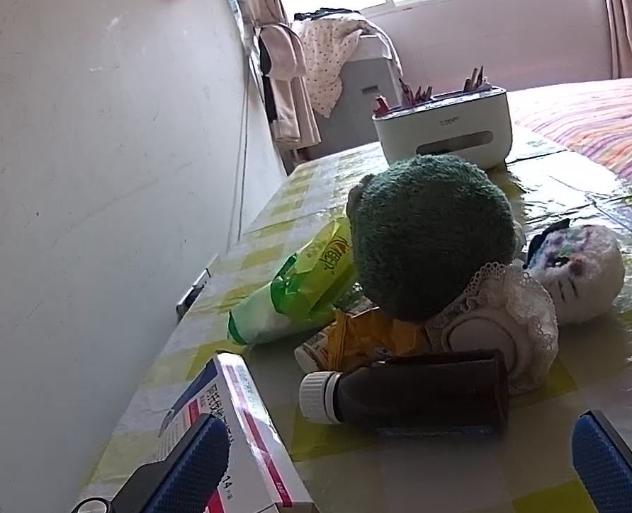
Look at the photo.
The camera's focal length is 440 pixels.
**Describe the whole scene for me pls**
A cluttered table against a white wall holds a brown bottle with a white cap, a dark green plush, a green packet, an orange-yellow wrapper and a medicine-style box. A white organiser with pens sits further back, with a striped bed and some hung clothes or fabric behind it. Two blue gripper pads show at the bottom edge.

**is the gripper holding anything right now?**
No, nothing is held between the blue pads.

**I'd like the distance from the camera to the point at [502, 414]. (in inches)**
About 7.5 inches.

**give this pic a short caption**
Plush toy and bottle on a cluttered table

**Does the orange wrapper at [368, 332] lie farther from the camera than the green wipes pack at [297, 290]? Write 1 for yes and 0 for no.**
0

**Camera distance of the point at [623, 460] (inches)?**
About 2.7 inches.

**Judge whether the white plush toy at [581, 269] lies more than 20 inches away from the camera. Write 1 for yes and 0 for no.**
0

